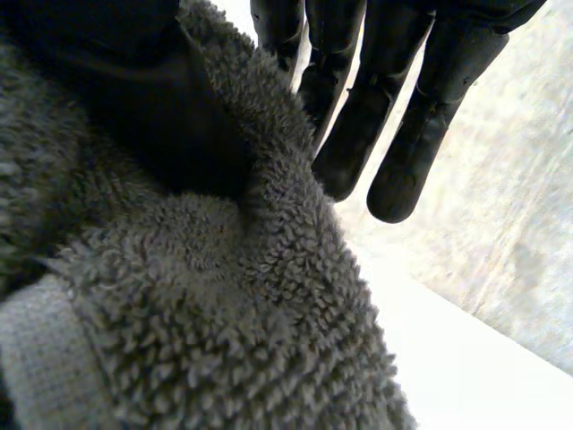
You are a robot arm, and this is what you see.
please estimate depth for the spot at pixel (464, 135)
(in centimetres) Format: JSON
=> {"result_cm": 54}
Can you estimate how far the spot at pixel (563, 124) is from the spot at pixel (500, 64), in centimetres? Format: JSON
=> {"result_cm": 13}
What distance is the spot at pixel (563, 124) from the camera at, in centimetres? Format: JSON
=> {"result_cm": 45}
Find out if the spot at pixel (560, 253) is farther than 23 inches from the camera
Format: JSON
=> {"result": false}
